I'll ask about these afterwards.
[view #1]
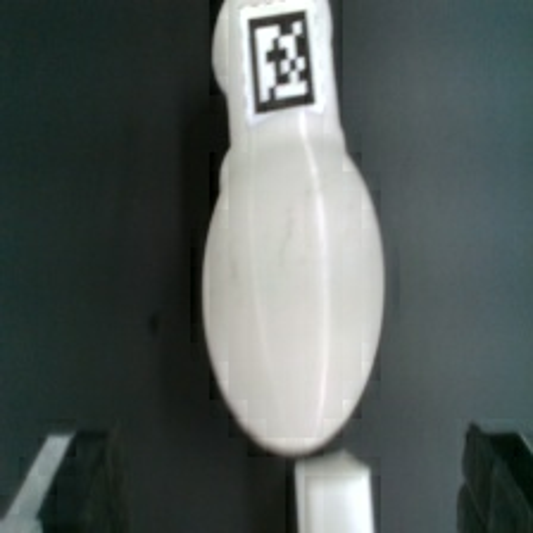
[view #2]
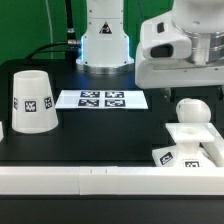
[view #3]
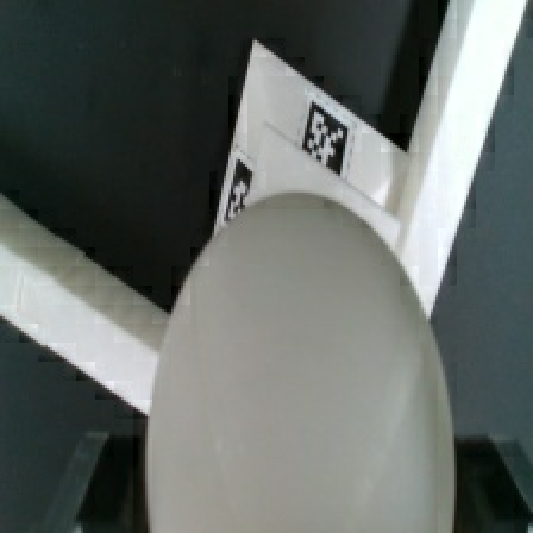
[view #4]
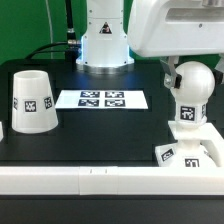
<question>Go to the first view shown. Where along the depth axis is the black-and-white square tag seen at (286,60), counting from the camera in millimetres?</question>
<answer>121 millimeters.</answer>
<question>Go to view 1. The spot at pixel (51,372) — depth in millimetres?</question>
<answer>147 millimeters.</answer>
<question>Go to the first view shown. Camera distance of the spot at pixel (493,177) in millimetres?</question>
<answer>171 millimeters.</answer>
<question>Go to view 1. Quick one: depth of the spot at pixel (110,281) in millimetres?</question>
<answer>152 millimeters.</answer>
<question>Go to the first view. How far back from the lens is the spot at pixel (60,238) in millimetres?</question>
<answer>152 millimeters.</answer>
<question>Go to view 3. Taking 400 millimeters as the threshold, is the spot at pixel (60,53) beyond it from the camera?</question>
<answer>No.</answer>
